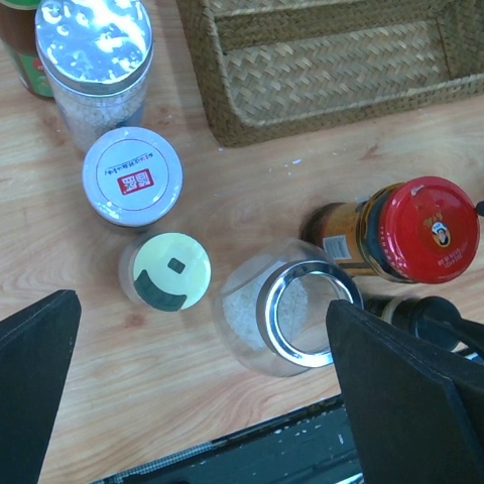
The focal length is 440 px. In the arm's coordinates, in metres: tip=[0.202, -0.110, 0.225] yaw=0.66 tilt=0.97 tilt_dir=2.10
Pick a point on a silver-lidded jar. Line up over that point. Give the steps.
Silver-lidded jar: pixel (95, 32)
Where the gripper would land: (166, 292)
Offset right in the picture ≈ -0.044 m
Offset up in the picture ≈ 0.126 m
Picture right, in the arm's axes = (cos(yaw), sin(yaw)) = (cos(0.66), sin(0.66)) = (0.790, 0.613)
Picture up, in the arm's axes = (-sin(yaw), cos(yaw)) = (-0.613, 0.790)
Move = offset right × picture right + offset up × picture up = -0.044 × (0.790, 0.613) + 0.126 × (-0.613, 0.790) = (-0.112, 0.073) m
New position = tip + move = (0.202, -0.110) + (-0.112, 0.073) = (0.090, -0.037) m
Distance to move = √((-0.112)² + 0.073²) = 0.134 m
Lined up to begin with (within 0.02 m)? 0.134 ≥ 0.02, so no
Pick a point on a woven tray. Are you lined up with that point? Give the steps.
Woven tray: pixel (312, 65)
Where the gripper would land: (166, 292)
Offset right in the picture ≈ 0.137 m
Offset up in the picture ≈ 0.206 m
Picture right, in the arm's axes = (cos(yaw), sin(yaw)) = (cos(0.66), sin(0.66)) = (0.790, 0.613)
Picture up, in the arm's axes = (-sin(yaw), cos(yaw)) = (-0.613, 0.790)
Move = offset right × picture right + offset up × picture up = 0.137 × (0.790, 0.613) + 0.206 × (-0.613, 0.790) = (-0.018, 0.247) m
New position = tip + move = (0.202, -0.110) + (-0.018, 0.247) = (0.184, 0.137) m
Distance to move = √((-0.018)² + 0.247²) = 0.248 m
Lined up (within 0.02 m)? 0.248 ≥ 0.02, so no
